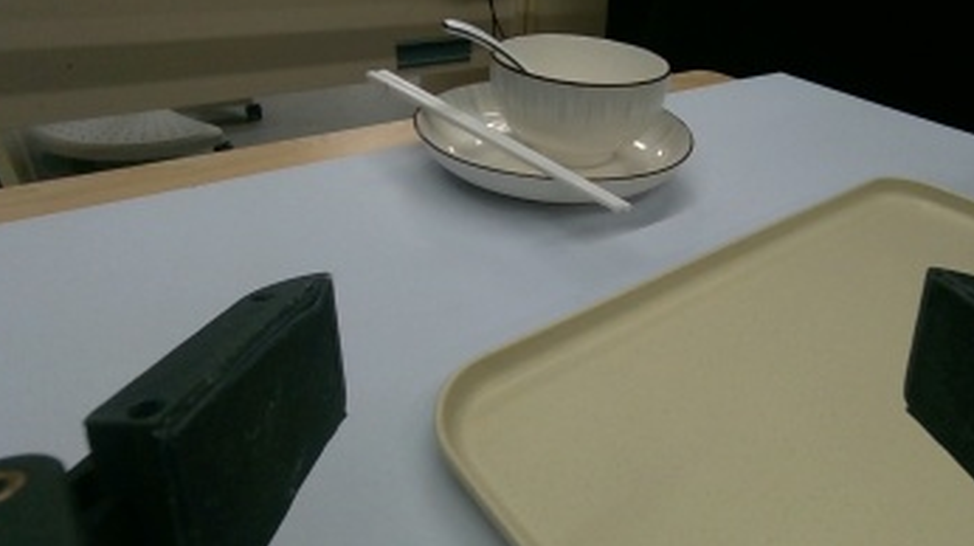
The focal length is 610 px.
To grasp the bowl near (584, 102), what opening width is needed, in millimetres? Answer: approx. 98 millimeters
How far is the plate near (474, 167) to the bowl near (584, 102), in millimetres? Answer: approx. 72 millimeters
